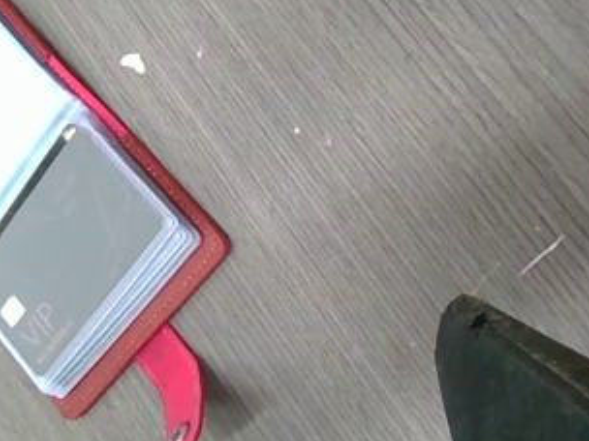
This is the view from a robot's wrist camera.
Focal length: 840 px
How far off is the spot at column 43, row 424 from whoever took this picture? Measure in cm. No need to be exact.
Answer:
around 33 cm
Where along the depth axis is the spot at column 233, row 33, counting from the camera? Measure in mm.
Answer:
around 284 mm
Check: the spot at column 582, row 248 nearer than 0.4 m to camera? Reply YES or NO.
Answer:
YES
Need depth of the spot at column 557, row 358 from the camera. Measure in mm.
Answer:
around 114 mm
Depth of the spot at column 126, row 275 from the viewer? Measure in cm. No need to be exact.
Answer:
around 30 cm
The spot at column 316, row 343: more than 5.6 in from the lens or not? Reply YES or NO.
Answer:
YES
